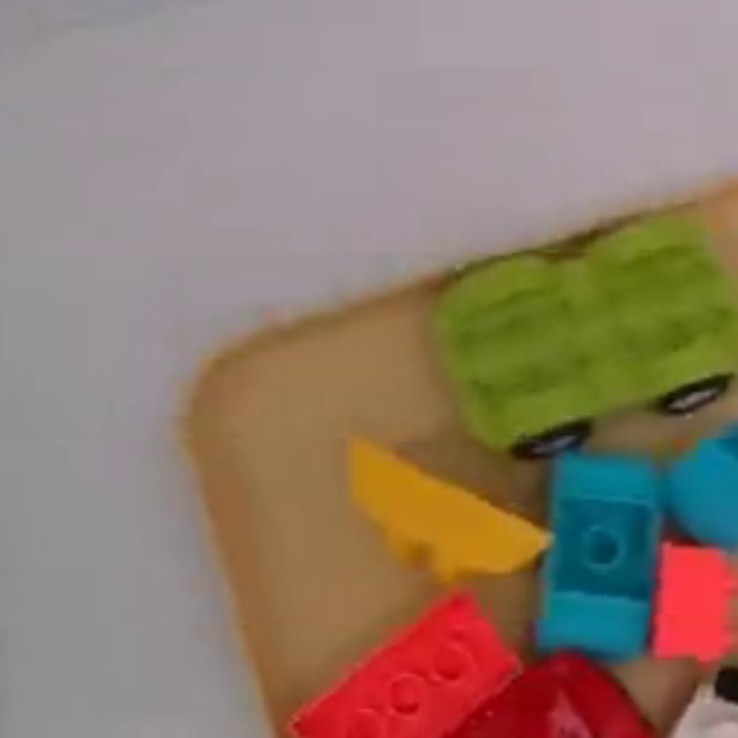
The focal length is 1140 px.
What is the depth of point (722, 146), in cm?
41.4
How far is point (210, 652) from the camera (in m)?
0.344
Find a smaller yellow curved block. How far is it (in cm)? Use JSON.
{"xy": [448, 533], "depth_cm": 32.8}
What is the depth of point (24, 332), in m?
0.368
